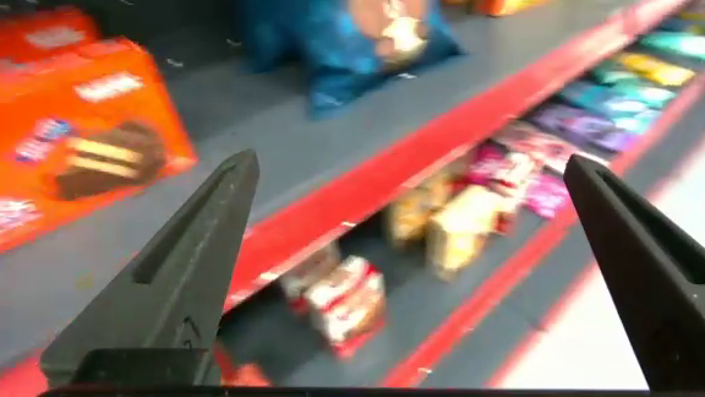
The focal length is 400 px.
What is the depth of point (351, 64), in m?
0.40
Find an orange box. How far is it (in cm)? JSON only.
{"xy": [92, 139], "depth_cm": 31.5}
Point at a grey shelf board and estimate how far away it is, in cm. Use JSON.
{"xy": [242, 109], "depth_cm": 43.7}
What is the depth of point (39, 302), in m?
0.26
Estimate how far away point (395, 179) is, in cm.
38.0
